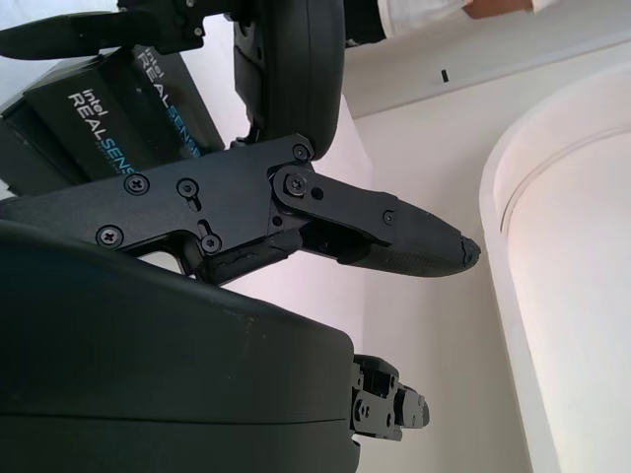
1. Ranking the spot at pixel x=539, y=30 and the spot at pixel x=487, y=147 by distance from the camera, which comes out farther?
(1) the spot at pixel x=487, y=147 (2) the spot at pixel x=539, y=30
2
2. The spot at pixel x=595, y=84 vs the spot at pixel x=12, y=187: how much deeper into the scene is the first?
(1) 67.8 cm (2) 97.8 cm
1
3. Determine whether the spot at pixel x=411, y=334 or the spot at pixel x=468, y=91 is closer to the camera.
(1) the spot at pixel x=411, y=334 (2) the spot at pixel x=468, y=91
1
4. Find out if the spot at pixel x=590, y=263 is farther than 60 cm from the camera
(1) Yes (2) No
1
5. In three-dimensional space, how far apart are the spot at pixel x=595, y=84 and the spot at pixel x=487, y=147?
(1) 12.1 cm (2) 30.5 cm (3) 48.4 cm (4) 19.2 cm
2
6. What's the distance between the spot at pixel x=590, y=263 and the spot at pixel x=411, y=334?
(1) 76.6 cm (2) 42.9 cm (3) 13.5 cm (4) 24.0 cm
2
